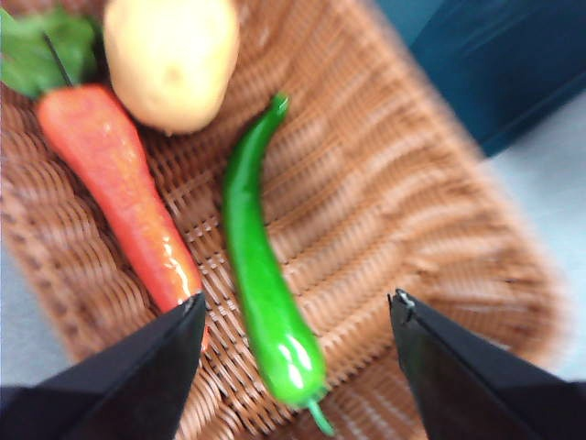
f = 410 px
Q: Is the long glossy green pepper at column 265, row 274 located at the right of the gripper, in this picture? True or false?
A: false
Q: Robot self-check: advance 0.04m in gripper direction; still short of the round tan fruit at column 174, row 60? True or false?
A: true
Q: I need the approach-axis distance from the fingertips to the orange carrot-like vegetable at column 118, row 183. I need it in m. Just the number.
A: 0.075
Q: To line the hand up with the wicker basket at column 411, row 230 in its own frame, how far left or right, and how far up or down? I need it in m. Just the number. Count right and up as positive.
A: (0.066, -0.020)
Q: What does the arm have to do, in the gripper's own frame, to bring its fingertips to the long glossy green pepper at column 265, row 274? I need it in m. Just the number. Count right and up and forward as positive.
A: (-0.017, -0.024, 0.066)
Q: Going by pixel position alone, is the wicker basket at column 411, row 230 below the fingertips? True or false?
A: false
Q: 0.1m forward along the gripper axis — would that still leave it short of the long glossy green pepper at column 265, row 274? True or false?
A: false
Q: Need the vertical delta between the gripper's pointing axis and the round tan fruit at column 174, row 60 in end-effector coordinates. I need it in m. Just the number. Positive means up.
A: 0.074
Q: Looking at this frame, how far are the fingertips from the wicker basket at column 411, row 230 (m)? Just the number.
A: 0.134
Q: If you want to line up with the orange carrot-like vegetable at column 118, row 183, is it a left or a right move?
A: left
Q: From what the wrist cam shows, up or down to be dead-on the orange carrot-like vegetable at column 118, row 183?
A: up
